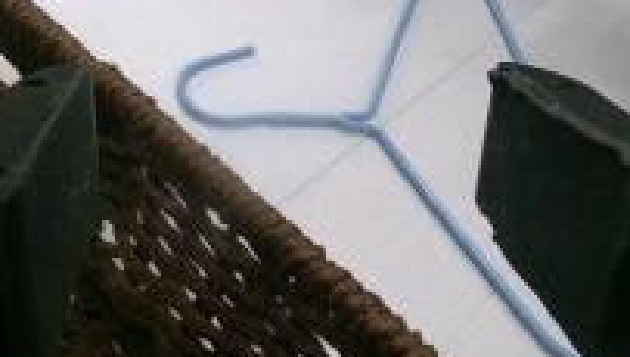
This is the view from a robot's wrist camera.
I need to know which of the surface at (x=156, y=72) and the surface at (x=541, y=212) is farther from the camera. The surface at (x=156, y=72)
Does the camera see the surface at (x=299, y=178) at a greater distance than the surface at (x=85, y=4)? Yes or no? No
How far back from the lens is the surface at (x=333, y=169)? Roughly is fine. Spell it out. Thirty-two centimetres
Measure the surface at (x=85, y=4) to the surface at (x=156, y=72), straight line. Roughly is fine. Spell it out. Seven centimetres
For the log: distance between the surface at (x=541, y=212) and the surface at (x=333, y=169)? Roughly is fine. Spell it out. Twenty-three centimetres
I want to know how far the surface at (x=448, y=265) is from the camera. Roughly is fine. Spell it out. Thirty centimetres
